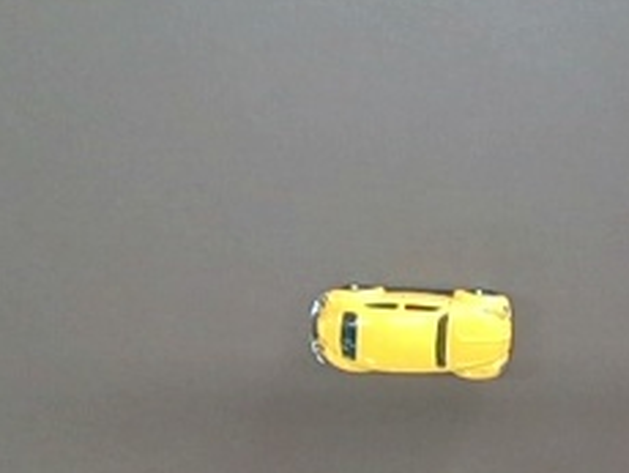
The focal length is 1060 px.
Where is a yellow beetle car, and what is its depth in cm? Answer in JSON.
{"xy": [367, 326], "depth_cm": 56.3}
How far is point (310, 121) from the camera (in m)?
0.576
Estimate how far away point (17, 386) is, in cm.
61.0
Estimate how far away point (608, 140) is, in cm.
57.4
